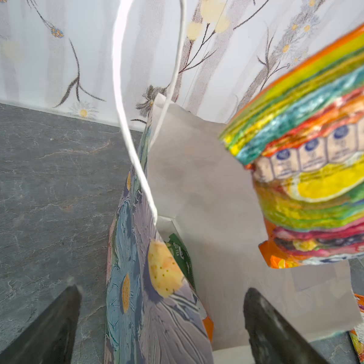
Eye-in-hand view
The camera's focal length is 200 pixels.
[request] Work out how far the gripper fingertips are from the bright multicoloured snack packet seen at (353, 158). A rough figure will do.
[reply] 4 inches.
